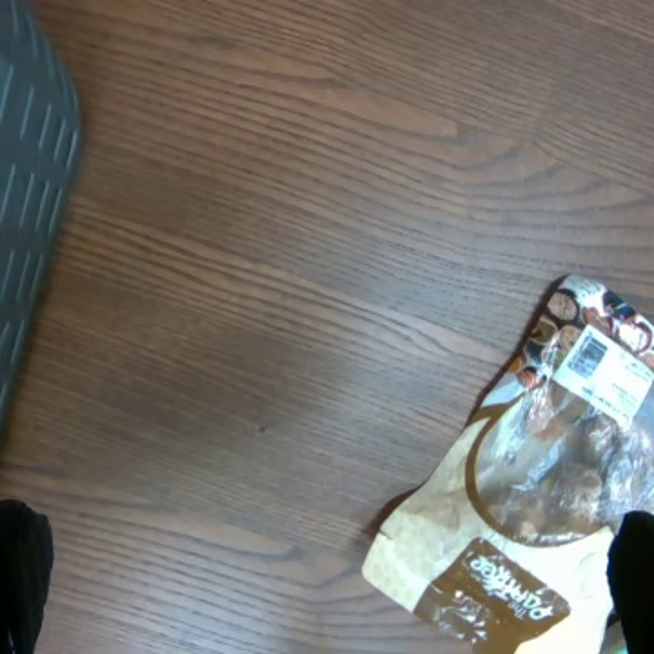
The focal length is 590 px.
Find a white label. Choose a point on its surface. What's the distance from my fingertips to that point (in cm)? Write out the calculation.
Where the fingertips would meet: at (320, 537), depth ≈ 9.5 cm
White label: at (604, 375), depth ≈ 34.6 cm
Ahead = object depth - fingertip depth = 34.6 - 9.5 = 25.1 cm
Right of the fingertips ≈ 16.4 cm
Down from the fingertips ≈ -0.7 cm
Straight-line distance = √(ahead² + right² + down²) = √(25.1² + 16.4² + (-0.7)²) = 30.0 cm
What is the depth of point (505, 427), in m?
0.36
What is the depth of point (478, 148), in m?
0.37
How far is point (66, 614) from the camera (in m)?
0.37
